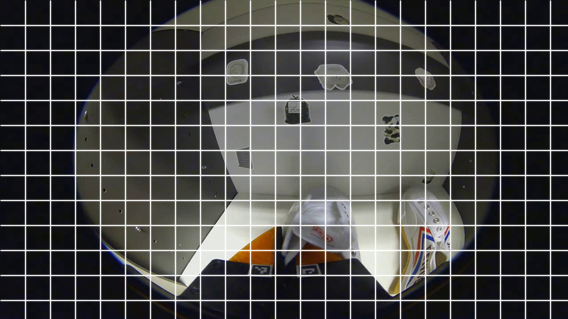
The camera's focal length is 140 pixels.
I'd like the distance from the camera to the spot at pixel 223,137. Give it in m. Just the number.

0.227

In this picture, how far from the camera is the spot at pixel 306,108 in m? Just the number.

0.176

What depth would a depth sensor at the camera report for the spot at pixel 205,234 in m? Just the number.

0.184

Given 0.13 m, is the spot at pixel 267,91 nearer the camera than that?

No

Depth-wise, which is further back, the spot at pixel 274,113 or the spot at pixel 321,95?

spot at pixel 274,113

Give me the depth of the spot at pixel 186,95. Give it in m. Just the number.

0.152

